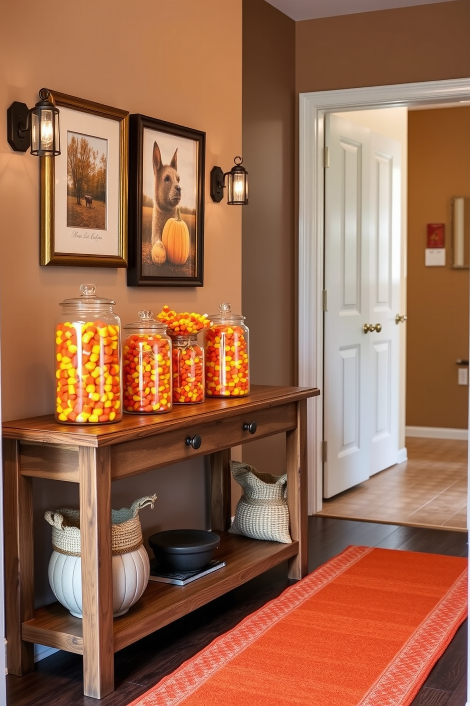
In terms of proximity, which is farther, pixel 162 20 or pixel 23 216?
pixel 162 20

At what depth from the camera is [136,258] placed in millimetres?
3041

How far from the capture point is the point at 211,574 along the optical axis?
2.98 meters

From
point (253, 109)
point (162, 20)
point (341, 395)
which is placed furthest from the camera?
point (341, 395)

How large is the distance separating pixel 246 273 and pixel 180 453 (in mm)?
1611

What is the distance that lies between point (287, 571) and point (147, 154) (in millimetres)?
1773

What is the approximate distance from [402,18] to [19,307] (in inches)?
109

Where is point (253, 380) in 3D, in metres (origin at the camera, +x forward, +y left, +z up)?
(4.14, -0.09, -0.13)

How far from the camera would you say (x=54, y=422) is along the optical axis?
2504 millimetres

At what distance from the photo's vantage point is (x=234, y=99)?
3.72 metres

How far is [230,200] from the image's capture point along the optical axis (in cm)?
353

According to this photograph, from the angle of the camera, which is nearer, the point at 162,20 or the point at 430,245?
the point at 162,20

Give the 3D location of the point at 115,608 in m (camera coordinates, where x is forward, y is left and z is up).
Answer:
(2.50, 0.35, -0.75)

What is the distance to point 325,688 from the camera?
94.3 inches

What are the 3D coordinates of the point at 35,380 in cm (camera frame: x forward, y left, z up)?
(263, 62, -9)

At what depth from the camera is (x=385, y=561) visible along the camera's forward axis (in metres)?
3.63

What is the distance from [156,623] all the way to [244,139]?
7.58 ft

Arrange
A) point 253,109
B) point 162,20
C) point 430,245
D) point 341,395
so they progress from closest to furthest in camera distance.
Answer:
point 162,20 < point 253,109 < point 341,395 < point 430,245

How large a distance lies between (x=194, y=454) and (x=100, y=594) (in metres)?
0.57

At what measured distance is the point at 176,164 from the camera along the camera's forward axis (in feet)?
10.7

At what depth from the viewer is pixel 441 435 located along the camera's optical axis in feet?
23.3

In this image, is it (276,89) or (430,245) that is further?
(430,245)

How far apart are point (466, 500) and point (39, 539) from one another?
3044 millimetres
